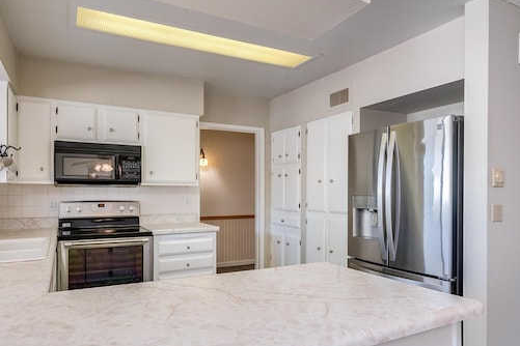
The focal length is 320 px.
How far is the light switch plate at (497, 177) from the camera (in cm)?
204.3
